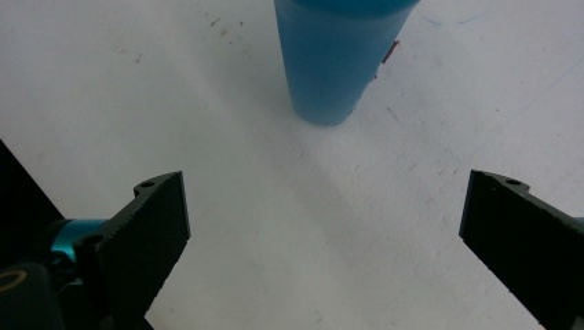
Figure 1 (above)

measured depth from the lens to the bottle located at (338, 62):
95 mm
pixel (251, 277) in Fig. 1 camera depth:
219 mm
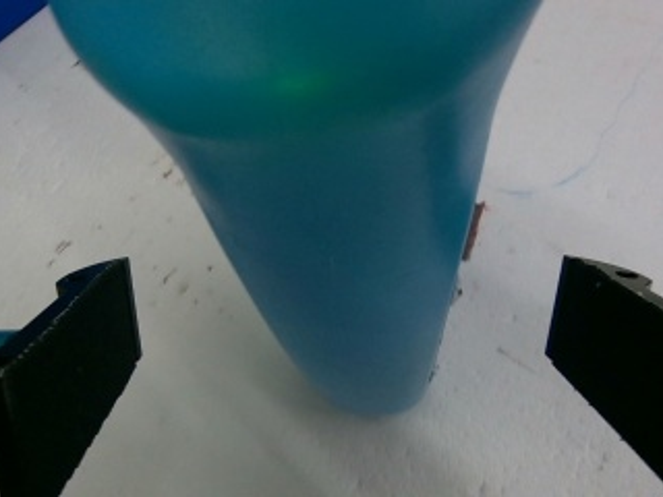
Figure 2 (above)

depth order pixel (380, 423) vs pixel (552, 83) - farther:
pixel (552, 83)
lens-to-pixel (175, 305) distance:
197 mm
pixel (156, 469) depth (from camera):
166 mm
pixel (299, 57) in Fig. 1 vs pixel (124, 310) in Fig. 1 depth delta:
33 mm
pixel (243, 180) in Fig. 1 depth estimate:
221 mm
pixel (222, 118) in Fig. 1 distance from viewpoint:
223 mm
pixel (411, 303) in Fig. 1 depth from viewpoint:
214 mm
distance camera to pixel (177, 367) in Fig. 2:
184 mm
